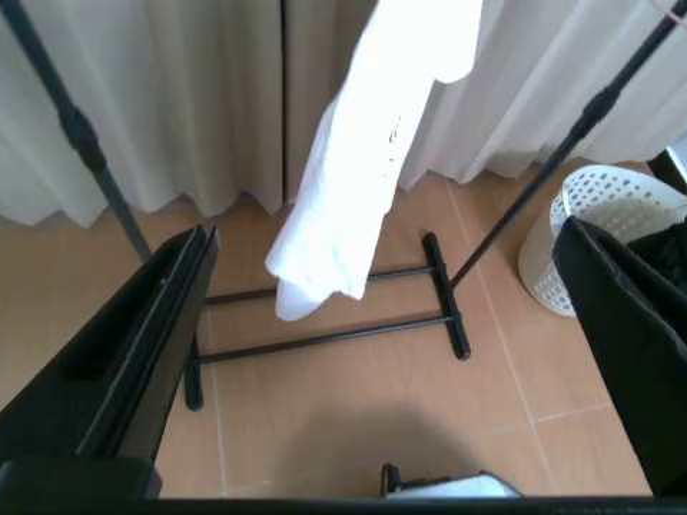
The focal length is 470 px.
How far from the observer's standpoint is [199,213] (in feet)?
4.744

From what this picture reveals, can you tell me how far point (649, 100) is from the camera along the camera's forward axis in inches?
53.67

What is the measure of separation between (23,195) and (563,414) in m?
1.620

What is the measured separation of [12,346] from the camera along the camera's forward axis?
124.1 cm

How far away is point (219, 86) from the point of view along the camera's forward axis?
1.019m

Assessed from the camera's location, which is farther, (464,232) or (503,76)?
(464,232)

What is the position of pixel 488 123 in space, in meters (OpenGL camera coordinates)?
(0.411, 0.381, -1.310)

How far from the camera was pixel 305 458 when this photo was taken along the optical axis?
1.178 meters

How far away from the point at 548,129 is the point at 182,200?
1.158m

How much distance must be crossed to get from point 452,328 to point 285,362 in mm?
495

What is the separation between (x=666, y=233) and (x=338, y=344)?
3.028 ft

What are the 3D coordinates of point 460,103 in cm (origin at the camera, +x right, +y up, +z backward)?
(32.1, 42.6, -127.5)

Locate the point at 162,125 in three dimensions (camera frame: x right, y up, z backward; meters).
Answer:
(-0.435, 0.318, -1.115)

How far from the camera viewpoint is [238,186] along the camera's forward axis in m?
1.409

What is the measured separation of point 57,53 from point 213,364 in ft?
2.624

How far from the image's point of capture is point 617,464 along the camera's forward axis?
49.21 inches

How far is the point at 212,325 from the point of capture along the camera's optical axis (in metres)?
1.307

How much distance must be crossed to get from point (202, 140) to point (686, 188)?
1.693m

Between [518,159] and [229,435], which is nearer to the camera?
[229,435]

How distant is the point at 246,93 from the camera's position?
41.42 inches
